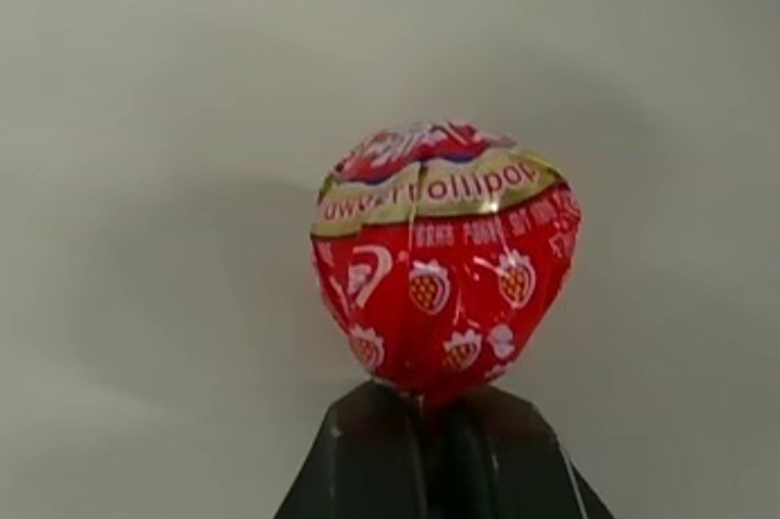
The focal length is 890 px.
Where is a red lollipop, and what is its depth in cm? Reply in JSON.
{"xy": [439, 259], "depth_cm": 8.2}
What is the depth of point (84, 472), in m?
0.105
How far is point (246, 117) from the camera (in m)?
0.112
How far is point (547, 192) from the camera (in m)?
0.088
